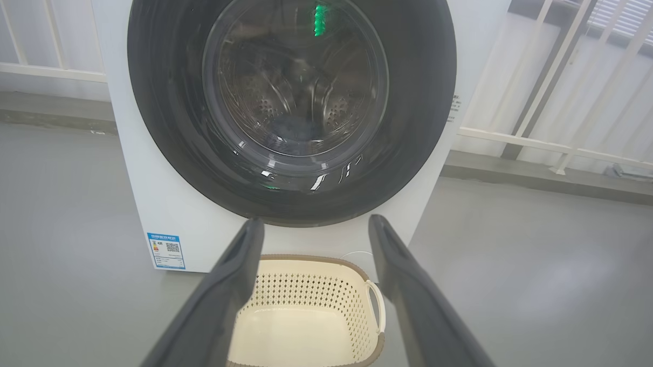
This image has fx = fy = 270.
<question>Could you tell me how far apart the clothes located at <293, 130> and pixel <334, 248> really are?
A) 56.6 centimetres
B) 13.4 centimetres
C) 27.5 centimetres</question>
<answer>C</answer>
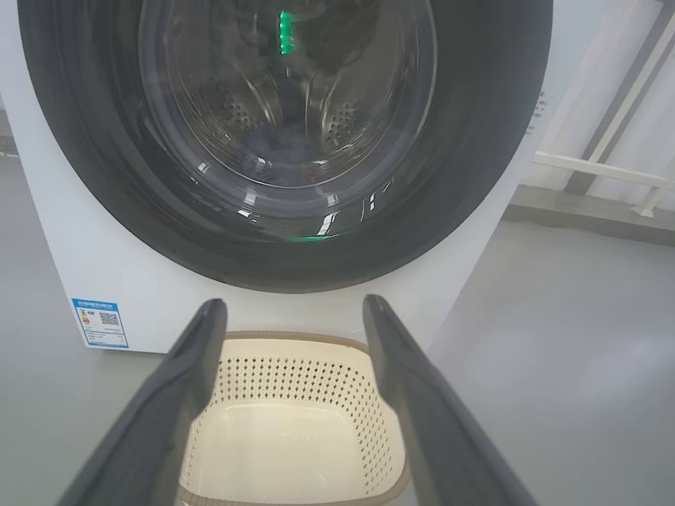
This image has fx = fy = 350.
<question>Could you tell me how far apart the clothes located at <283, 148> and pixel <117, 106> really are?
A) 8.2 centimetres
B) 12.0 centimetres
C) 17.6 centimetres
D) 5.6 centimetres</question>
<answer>C</answer>
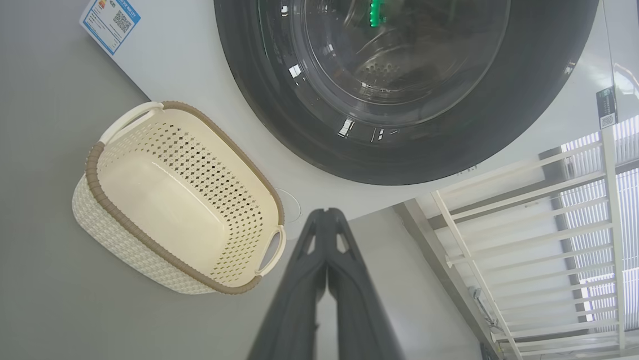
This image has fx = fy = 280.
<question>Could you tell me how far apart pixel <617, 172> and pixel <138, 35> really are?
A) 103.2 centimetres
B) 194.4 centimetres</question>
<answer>B</answer>
